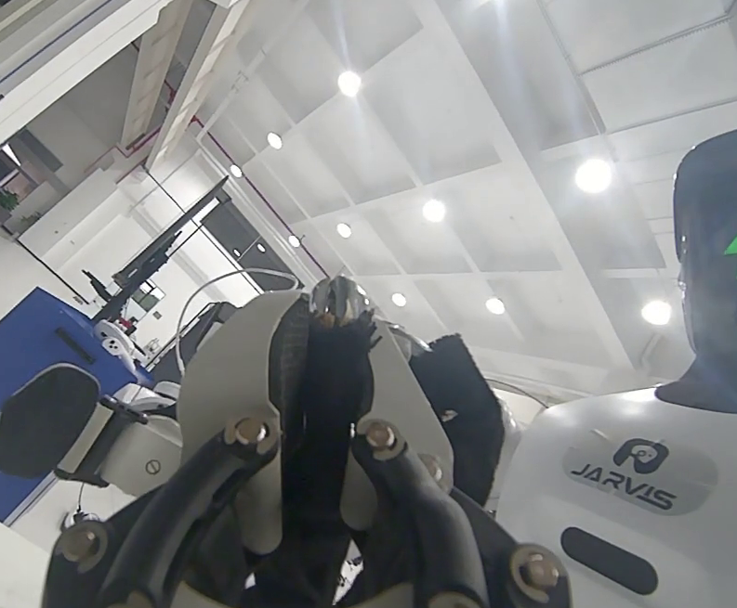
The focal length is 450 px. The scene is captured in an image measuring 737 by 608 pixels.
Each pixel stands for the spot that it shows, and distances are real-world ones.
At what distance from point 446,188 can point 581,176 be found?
125.7cm

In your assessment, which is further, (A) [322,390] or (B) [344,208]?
(B) [344,208]

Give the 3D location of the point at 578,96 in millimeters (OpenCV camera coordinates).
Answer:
(1446, -1441, 3369)

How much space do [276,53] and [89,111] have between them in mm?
3468

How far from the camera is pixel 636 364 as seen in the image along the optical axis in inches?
180.09

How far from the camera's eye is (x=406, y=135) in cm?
455.9

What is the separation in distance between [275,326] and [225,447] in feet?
0.109

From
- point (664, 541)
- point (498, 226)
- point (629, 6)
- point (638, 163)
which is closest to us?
point (664, 541)

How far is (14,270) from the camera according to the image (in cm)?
492.4

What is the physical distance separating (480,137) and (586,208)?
105.1cm

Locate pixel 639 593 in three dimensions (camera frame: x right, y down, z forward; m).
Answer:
(0.180, 0.191, 0.302)

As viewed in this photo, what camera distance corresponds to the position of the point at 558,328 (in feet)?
16.247

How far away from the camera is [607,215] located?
12.761ft

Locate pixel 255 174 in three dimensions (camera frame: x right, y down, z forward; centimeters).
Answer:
(-176.8, -203.3, 689.0)

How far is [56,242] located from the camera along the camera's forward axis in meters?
5.993

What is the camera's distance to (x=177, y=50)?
583.4 centimetres

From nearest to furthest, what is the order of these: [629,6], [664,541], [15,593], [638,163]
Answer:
[664,541]
[15,593]
[629,6]
[638,163]

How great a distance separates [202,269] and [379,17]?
4.074 m

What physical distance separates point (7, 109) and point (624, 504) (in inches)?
208.19

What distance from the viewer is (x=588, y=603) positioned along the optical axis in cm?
32.2

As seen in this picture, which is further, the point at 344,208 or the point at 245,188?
the point at 245,188

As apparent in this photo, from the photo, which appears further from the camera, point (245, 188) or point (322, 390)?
point (245, 188)

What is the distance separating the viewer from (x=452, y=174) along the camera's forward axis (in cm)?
452.2
